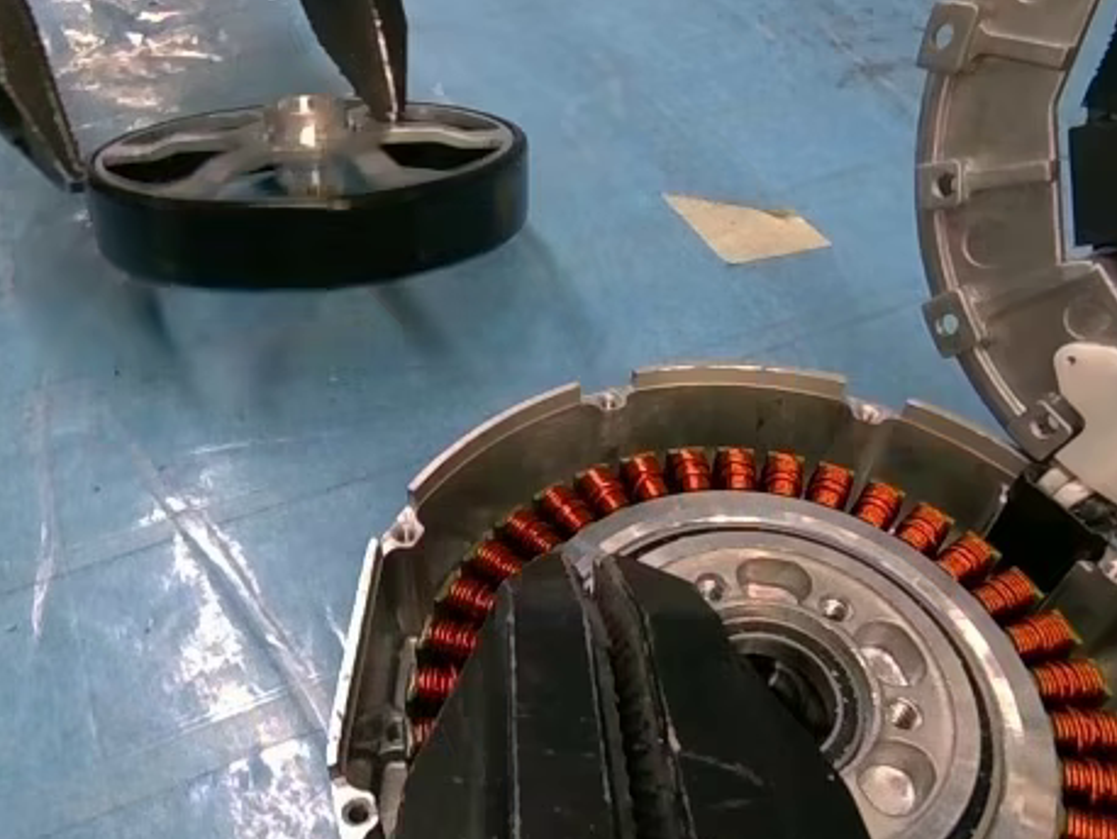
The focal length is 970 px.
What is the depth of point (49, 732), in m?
0.138
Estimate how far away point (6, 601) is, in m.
0.152
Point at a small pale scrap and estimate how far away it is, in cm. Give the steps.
Pixel: (740, 232)
Endpoints: (694, 227), (827, 245)
Apparent size = √((827 − 694)² + (245 − 227)²) = 134 px
True size ≈ 3.0 cm
Distance = focal length × true size ÷ apparent size = 970 × 3.0 ÷ 134 = 21.7 cm
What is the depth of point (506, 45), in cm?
28.9
